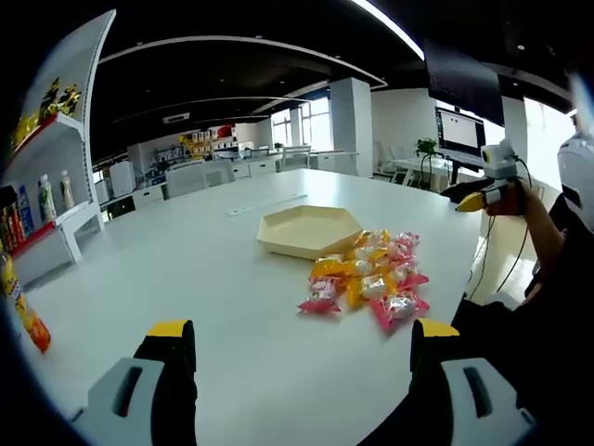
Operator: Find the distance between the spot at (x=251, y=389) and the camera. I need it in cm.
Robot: Depth: 12.7 centimetres.
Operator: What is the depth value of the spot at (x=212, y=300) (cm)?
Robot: 24.2 centimetres, roughly.
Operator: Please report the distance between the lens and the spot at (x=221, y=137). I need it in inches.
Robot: Maybe 242.6 inches.
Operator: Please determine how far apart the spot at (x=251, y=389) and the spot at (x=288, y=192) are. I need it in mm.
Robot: I get 701 millimetres.
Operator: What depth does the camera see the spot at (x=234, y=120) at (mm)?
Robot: Close to 5829 millimetres.
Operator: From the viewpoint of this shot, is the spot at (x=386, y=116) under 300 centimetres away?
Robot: nope
